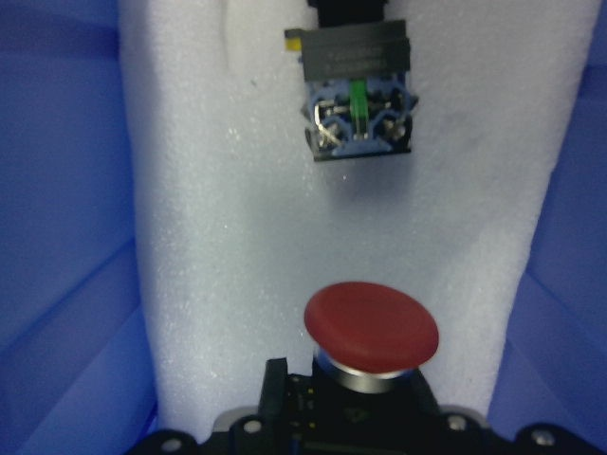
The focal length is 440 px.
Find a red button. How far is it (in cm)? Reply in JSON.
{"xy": [370, 326], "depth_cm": 13.9}
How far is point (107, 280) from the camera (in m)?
0.192
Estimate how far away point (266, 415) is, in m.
0.119
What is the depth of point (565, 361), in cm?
19.5
